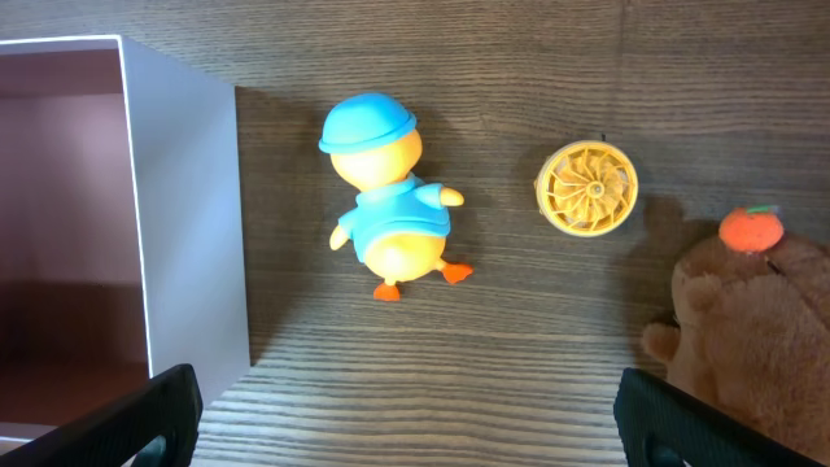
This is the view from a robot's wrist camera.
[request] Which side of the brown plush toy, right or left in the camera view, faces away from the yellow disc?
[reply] right
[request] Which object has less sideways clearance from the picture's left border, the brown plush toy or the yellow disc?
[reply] the yellow disc
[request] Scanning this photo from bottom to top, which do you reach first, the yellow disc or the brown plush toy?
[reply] the brown plush toy
